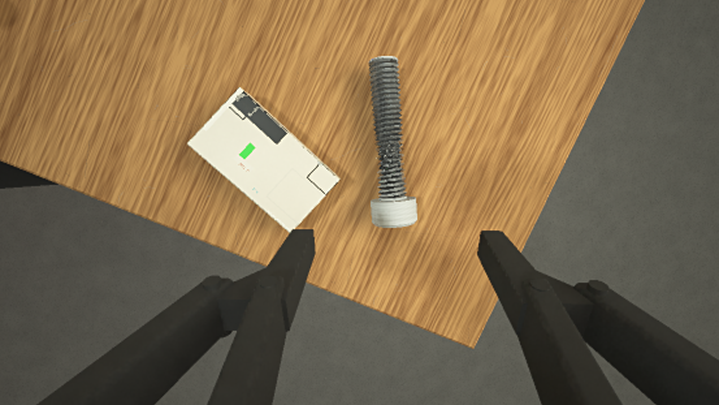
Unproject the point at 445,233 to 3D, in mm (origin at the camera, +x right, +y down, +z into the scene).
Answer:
(65, 24, 237)

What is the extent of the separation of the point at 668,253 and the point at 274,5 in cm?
155.0

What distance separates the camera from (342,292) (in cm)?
23.8

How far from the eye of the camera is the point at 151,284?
104.4 cm

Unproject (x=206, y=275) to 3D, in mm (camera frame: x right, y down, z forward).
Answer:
(-490, 235, 1050)

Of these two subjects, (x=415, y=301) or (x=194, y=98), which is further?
(x=415, y=301)

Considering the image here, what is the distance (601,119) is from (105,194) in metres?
1.338

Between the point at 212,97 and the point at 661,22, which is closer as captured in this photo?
the point at 212,97

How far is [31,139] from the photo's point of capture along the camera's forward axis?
0.214 metres

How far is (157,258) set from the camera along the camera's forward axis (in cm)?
103.5

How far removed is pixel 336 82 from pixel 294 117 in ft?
0.123

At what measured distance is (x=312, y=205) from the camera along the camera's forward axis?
204 mm

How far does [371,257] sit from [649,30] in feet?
4.613

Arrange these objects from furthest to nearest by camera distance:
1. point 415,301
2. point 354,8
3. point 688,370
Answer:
1. point 415,301
2. point 354,8
3. point 688,370

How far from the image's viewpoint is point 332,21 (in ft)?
0.705

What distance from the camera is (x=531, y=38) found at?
0.732ft

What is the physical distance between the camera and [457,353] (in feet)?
3.714
